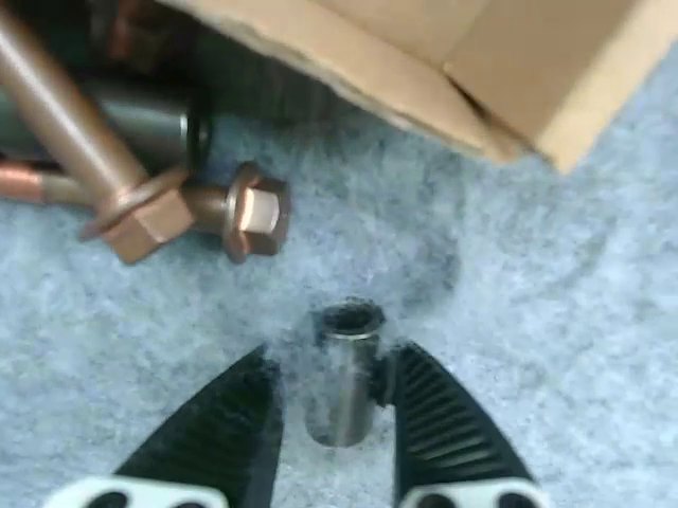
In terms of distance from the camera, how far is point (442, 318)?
0.11 m

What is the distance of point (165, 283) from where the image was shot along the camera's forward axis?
4.52 inches

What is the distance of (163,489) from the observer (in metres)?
0.07

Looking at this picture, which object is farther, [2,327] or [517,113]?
[2,327]

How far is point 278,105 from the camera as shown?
3.74 inches

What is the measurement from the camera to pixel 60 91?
74 millimetres

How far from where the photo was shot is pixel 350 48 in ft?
0.21

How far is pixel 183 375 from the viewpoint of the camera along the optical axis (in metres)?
0.13

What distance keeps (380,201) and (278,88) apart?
0.101 ft

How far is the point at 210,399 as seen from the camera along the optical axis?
0.310ft

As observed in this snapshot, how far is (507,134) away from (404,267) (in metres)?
0.05

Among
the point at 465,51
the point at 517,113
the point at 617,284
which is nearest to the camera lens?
the point at 517,113

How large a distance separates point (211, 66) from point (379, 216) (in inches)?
1.76

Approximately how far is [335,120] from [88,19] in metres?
0.04

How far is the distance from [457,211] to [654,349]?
6.1 cm

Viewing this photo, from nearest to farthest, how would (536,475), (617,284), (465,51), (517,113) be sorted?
(517,113), (465,51), (617,284), (536,475)

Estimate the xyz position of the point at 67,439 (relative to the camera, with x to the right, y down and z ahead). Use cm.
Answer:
(-8.6, 5.6, 14.4)

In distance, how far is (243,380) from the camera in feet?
0.33

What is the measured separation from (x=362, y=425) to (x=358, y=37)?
3.22 inches

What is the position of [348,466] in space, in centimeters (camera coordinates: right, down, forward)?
(-0.1, 6.3, 14.2)

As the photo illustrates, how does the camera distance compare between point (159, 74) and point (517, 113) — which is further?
point (159, 74)

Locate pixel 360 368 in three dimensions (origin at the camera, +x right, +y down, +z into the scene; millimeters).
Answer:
(2, 25, 105)
